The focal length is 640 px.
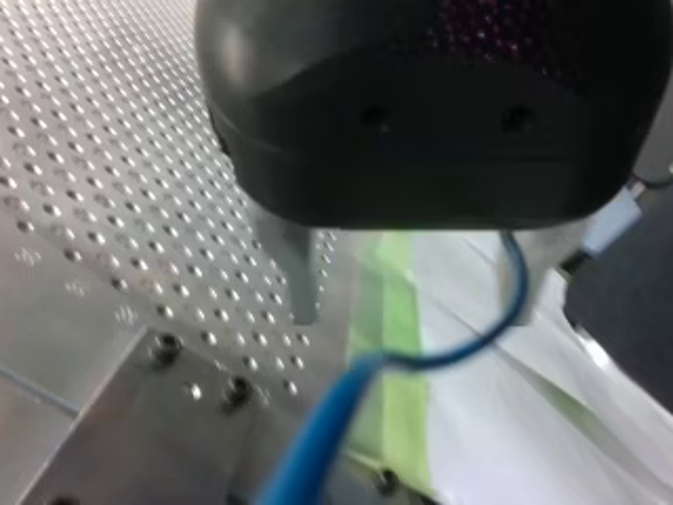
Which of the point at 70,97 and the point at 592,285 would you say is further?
the point at 592,285

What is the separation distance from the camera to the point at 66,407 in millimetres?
192

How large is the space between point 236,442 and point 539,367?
13.66 inches

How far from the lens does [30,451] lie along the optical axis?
17.4 cm

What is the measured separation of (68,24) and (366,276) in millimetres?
263

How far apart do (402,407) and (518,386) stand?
0.526ft

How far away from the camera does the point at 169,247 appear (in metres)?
0.297

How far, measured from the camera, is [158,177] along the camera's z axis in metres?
0.346

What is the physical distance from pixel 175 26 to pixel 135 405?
1.604ft

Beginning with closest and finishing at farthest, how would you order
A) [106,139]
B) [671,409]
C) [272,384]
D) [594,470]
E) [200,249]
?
[272,384] → [200,249] → [106,139] → [594,470] → [671,409]

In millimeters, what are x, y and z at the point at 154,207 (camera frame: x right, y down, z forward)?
(-89, -22, 319)

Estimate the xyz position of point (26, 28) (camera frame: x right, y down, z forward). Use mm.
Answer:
(-184, -133, 394)

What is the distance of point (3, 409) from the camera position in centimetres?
17.9

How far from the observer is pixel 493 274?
2.175ft

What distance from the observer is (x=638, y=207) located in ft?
4.121

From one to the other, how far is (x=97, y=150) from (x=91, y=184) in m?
0.033

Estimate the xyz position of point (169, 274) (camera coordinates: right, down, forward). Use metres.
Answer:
(-0.072, 0.010, 0.279)

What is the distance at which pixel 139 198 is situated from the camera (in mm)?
315

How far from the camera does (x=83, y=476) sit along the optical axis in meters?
0.172

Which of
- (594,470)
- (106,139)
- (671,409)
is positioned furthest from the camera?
(671,409)

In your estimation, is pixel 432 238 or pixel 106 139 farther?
pixel 432 238

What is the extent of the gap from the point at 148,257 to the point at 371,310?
144 mm

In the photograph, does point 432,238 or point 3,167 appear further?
point 432,238
